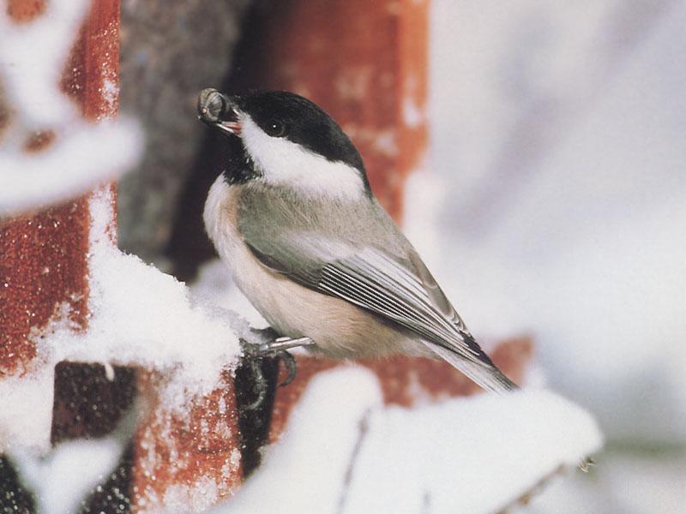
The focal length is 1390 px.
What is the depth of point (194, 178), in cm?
48.7
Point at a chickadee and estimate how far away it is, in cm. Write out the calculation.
Position in the image: (324, 241)
Opposite edges: (201, 94), (491, 390)
Apparent span = √((491 - 201)² + (390 - 94)²) = 414 px
True span ≈ 11.8 cm
Depth = focal length × true span / apparent span = 1390 × 11.8 / 414 = 39.6 cm
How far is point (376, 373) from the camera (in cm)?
41.7
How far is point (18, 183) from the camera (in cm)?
34.7
